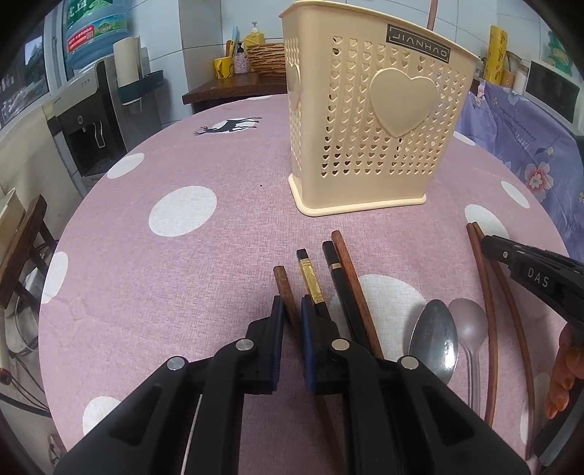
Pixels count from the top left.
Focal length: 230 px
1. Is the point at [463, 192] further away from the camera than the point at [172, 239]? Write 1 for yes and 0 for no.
1
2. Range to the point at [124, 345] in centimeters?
10.7
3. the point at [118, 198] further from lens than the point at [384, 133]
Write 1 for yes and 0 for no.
1
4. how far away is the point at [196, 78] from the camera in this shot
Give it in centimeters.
63.1
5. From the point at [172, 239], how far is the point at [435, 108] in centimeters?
22.5
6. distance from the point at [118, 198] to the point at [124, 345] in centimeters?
18.5
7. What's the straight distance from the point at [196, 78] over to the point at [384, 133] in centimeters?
87.9
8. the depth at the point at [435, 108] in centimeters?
11.2
